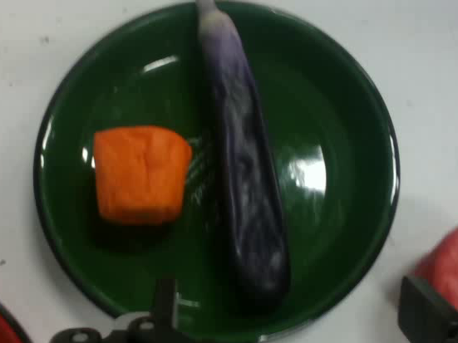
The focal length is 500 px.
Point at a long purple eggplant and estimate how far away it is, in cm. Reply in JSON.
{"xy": [253, 203], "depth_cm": 28.9}
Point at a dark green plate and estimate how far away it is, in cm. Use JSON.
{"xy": [141, 76], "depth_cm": 34.2}
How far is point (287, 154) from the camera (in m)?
0.334
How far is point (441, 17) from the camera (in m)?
0.362
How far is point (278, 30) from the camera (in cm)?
33.1
